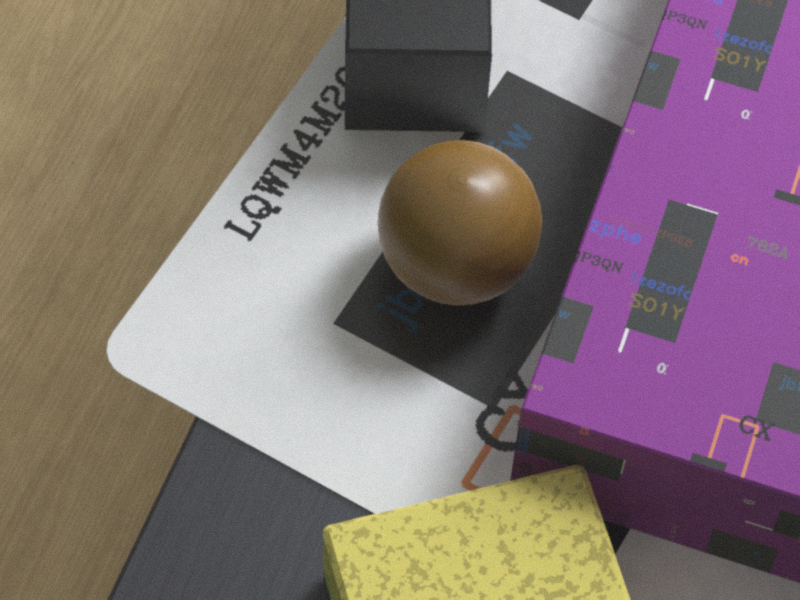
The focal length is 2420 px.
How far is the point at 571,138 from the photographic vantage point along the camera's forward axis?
0.886 metres

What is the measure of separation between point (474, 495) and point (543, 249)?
124 mm

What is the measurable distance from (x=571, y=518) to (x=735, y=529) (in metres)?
0.057

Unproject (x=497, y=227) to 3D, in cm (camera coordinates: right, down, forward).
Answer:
(3.3, -2.4, 80.9)

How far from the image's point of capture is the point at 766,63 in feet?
2.723

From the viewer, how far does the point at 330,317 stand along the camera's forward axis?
84.8 cm

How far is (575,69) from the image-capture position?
2.957 feet

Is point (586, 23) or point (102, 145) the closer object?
point (586, 23)

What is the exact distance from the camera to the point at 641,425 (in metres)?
0.762

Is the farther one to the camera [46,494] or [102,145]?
[102,145]

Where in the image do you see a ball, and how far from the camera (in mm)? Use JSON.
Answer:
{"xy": [459, 222], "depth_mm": 806}

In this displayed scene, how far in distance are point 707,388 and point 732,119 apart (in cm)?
10.3

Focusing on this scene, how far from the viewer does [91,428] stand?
154.3 centimetres

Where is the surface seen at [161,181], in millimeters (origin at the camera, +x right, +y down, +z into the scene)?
(-161, -80, 1634)

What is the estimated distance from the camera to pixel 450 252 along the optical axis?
2.653 feet

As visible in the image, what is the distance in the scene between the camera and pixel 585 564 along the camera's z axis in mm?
762

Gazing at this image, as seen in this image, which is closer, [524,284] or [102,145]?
[524,284]

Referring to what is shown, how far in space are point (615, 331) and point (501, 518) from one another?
71mm
